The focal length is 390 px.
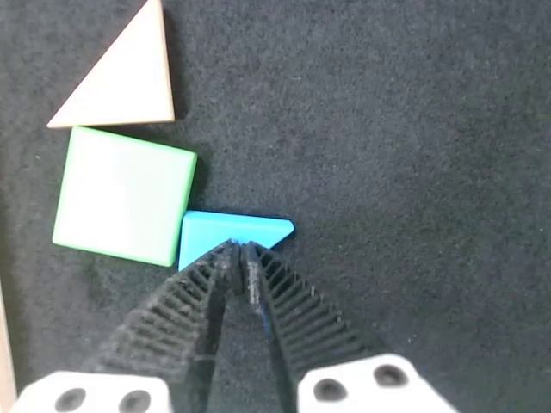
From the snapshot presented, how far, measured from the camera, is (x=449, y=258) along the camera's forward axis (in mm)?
133

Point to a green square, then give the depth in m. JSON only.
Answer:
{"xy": [125, 194], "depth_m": 0.115}

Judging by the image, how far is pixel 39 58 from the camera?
0.12 m

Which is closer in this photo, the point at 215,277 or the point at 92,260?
the point at 215,277

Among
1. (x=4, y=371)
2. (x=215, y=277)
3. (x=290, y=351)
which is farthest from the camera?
(x=4, y=371)

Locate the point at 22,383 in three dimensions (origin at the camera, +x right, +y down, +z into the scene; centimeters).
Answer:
(-8.8, 6.0, 13.0)

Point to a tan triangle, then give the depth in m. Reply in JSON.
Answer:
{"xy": [125, 82], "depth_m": 0.114}

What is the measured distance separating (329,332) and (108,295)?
0.264ft

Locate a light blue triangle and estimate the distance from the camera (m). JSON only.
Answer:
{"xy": [232, 231], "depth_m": 0.118}

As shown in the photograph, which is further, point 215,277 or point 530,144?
point 530,144

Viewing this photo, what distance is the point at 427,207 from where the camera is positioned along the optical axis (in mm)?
130

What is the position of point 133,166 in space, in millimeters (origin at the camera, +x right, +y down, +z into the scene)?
(-44, -12, 114)

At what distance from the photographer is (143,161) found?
11.4cm

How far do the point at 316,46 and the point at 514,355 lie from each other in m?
0.13

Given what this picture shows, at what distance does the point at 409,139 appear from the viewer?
12.6 centimetres

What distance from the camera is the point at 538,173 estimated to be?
0.425 ft

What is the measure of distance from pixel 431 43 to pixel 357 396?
105 mm

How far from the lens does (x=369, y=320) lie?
0.440 feet

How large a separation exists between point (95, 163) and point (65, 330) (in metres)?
0.06

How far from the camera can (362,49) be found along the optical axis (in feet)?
0.40
